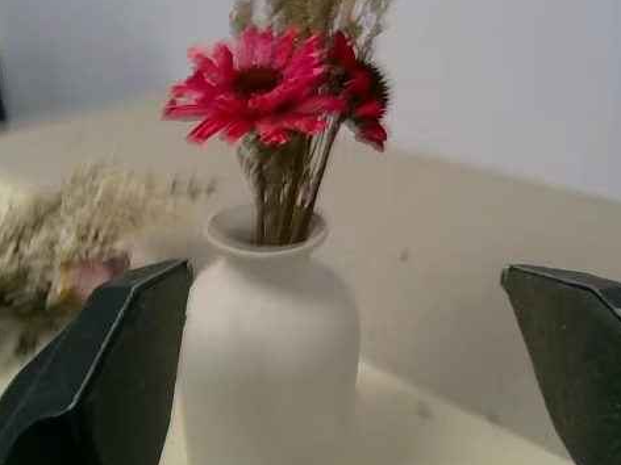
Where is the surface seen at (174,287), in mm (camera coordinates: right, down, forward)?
(-24, 10, 92)

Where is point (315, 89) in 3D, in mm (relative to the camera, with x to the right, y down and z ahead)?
(2, -47, 171)

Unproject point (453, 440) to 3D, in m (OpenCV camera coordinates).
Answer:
(0.079, 0.116, 0.289)

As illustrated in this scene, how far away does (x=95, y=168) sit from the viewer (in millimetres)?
382

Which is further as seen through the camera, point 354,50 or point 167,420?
point 354,50

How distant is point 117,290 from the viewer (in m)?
0.075

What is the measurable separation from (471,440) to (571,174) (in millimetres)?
402

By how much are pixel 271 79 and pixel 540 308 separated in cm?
11.8

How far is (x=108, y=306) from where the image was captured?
72mm

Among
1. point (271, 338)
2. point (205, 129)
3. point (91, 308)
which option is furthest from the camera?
point (271, 338)

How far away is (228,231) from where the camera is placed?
21.0cm

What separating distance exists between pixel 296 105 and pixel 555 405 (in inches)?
4.62

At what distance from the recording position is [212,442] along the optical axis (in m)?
0.212

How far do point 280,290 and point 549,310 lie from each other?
4.58 inches

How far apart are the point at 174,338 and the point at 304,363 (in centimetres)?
10.8

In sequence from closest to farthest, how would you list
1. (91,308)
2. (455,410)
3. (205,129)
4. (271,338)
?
(91,308)
(205,129)
(271,338)
(455,410)

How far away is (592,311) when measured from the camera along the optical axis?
7.6 centimetres

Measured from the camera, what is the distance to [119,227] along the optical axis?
351 millimetres

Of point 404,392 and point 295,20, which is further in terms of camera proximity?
point 404,392

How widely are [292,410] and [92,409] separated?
0.484 ft

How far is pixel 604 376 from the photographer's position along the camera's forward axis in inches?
2.93

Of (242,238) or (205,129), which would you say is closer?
(205,129)

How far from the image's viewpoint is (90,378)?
61 millimetres
